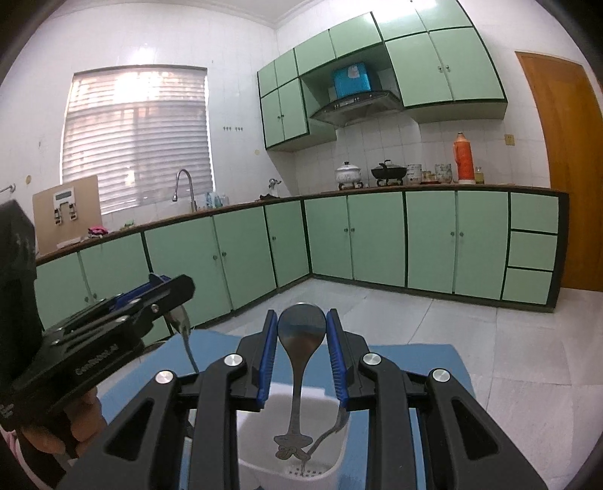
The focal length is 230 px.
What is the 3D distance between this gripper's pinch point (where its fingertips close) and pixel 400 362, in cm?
27.0

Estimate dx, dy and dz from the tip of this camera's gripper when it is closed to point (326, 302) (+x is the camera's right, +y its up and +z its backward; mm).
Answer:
(184, -294, -1549)

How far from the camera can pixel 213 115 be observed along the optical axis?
182.1cm

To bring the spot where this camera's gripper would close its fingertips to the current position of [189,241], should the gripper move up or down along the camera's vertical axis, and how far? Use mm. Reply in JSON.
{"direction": "up", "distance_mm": 132}

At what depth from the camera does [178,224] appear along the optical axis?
1.261 meters

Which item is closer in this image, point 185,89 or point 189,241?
point 189,241

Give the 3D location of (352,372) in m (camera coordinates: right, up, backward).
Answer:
(0.018, -0.040, -0.072)

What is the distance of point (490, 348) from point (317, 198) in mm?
1668

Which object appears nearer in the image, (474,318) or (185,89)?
(474,318)

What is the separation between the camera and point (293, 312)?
113mm

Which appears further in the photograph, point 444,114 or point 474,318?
point 444,114

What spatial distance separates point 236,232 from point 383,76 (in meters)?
1.987

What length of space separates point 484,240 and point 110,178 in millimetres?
2637

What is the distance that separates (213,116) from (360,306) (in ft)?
6.986

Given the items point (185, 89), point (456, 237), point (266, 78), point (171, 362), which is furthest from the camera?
point (266, 78)

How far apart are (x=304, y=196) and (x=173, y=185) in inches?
45.29

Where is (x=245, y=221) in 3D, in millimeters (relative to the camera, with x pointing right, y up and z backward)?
(-403, 253, -1617)

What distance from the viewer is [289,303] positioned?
1.737 meters

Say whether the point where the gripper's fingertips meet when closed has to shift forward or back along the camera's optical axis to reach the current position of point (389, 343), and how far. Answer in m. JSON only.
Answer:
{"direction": "forward", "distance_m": 0.956}

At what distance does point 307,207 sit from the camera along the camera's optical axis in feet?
6.613

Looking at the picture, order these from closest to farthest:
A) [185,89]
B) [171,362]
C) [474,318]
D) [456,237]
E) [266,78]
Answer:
[171,362] → [474,318] → [456,237] → [185,89] → [266,78]

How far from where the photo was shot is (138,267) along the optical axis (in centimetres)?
110.5

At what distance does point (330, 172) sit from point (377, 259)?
118.0 centimetres

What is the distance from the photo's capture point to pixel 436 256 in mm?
1346

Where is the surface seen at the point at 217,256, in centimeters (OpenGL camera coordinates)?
(-55.8, 0.4, -147.7)

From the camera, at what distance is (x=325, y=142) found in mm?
2281

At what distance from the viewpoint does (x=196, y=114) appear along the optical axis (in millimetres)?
1702
